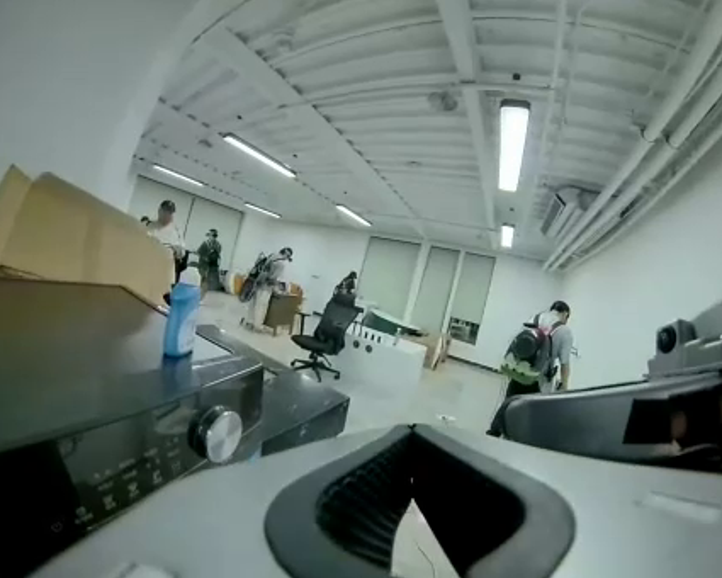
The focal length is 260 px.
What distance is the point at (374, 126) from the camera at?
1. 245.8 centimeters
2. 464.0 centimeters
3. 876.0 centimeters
1. 245.8 centimeters

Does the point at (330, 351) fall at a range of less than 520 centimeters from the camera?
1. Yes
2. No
1. Yes

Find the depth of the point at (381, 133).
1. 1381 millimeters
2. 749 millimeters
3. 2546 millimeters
3. 2546 millimeters

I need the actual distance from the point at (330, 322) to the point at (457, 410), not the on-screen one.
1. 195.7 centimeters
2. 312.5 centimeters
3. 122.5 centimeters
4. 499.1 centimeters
1. 195.7 centimeters

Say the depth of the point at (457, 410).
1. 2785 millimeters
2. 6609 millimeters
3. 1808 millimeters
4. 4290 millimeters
1. 2785 millimeters

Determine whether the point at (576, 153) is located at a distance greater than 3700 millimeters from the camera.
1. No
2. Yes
1. No

